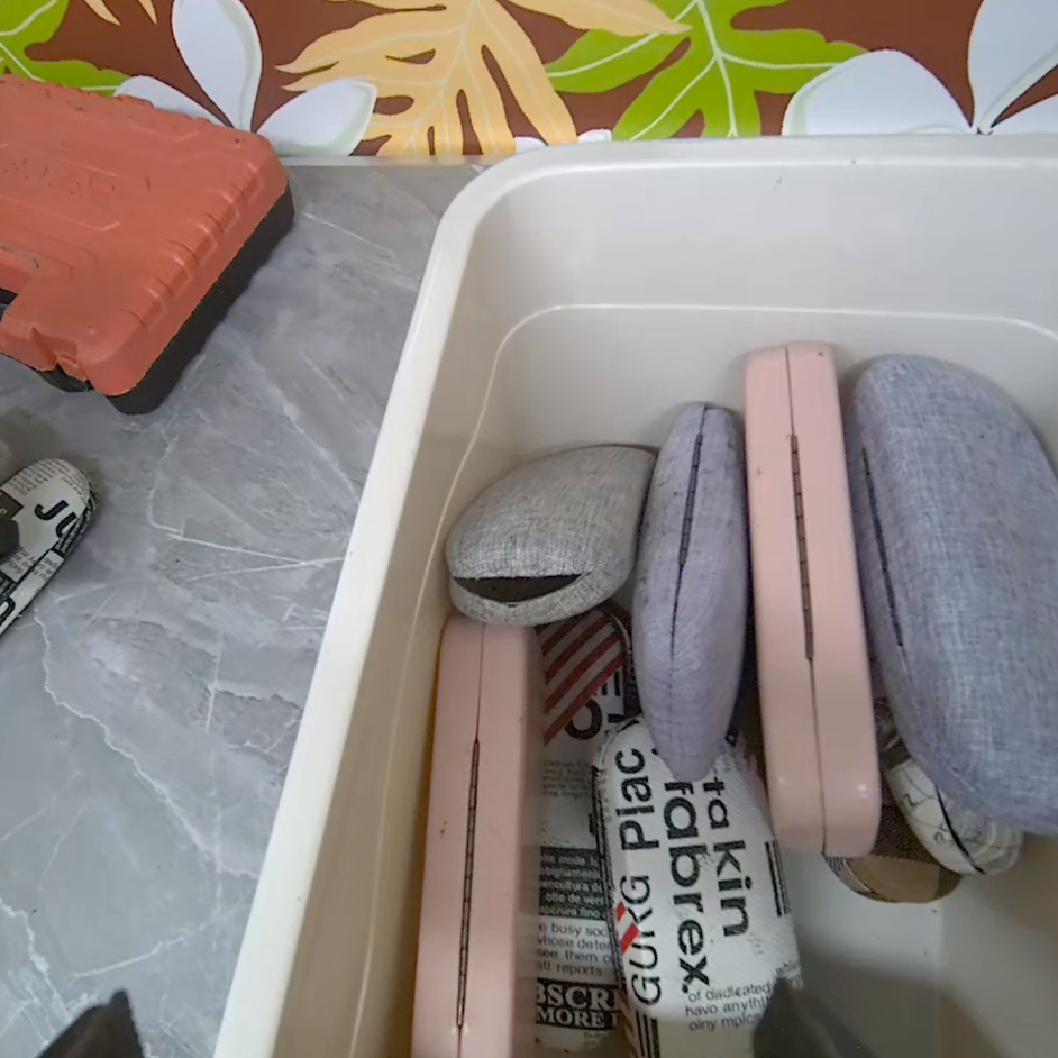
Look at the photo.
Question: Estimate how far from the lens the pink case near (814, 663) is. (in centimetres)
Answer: Around 22.4 cm.

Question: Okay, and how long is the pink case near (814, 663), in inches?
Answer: Around 6.4 in.

